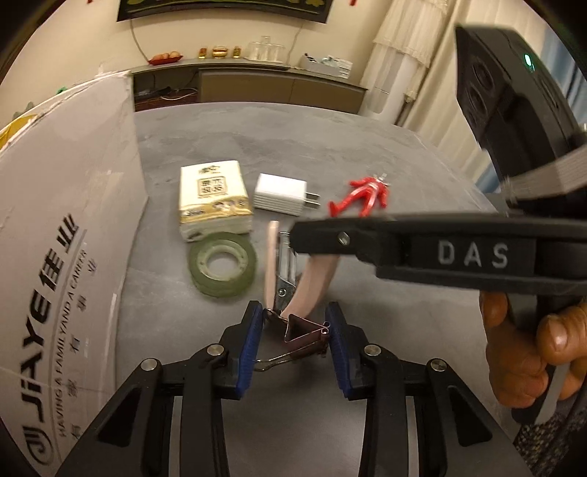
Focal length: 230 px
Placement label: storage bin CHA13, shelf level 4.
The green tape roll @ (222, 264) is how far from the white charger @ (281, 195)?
Roughly 7.7cm
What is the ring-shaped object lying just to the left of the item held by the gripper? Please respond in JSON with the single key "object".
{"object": "roll of green tape"}
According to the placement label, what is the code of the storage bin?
The storage bin code is CHA13.
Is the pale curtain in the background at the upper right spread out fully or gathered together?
Gathered together.
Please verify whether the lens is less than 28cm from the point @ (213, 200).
Yes
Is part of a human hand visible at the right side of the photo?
Yes, it is.
